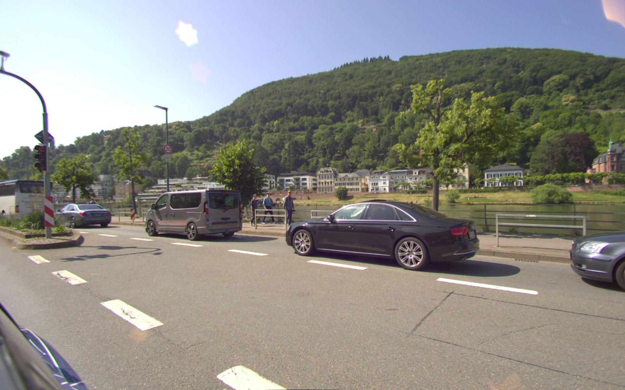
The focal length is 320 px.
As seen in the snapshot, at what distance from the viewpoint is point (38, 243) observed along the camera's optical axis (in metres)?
10.2

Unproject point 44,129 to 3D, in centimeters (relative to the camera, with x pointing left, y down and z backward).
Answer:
(890, -210, -1097)

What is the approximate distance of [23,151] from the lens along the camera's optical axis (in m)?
33.4

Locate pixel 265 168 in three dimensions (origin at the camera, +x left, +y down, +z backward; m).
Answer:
(2.59, -1.51, -19.82)

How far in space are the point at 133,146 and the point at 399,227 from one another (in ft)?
86.3

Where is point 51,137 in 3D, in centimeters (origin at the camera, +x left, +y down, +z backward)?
(891, -191, -1128)

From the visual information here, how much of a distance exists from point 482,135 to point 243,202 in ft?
30.4

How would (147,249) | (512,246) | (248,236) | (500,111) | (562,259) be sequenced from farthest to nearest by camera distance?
(248,236)
(500,111)
(147,249)
(512,246)
(562,259)

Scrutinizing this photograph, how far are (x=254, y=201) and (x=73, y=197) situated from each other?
26900mm

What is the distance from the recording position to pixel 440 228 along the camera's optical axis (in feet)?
22.1

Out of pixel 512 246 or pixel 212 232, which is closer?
pixel 512 246

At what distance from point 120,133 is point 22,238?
1661 centimetres

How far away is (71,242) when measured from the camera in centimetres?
1079

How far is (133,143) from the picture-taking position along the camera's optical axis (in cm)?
2656

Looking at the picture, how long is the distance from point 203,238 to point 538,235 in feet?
38.9

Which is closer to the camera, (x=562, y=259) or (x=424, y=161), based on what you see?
(x=562, y=259)

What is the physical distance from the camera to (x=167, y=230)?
13.4 meters

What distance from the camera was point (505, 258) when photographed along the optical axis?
8.42 meters

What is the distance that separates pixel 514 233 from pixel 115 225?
2388cm

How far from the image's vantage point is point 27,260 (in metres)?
8.16

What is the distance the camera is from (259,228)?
16.5 metres

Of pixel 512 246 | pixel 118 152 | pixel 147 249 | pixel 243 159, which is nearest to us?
pixel 512 246

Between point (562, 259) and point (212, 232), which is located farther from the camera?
point (212, 232)
